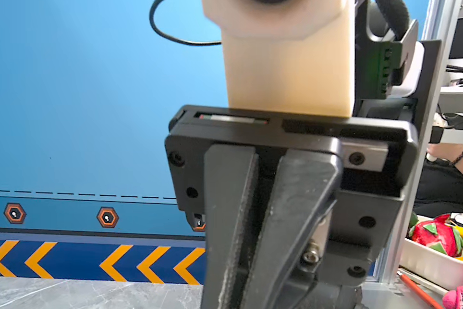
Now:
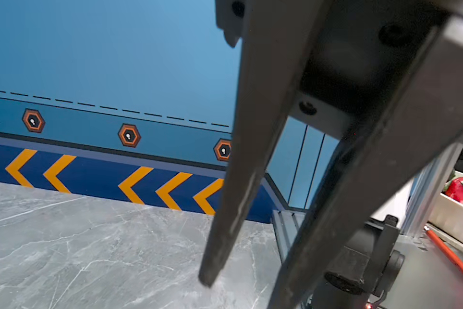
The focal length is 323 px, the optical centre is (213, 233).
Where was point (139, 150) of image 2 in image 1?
[118, 230]
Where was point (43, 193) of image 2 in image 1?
[24, 281]
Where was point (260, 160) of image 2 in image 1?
moved
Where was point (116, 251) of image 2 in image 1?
out of view
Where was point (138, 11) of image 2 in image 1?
[110, 110]
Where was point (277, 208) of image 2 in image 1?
hidden
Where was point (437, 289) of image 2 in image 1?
out of view
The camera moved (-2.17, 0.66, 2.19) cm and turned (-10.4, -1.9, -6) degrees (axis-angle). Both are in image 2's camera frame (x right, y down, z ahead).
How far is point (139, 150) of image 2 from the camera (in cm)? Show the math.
Same point in image 1: (118, 230)
Lens distortion: small, but non-square pixels can throw off triangulation
Depth by eye ~ 66.8 cm
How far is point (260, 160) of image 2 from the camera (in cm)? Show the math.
Same point in image 1: it moved, so can't triangulate
Depth by eye ~ 8.5 cm
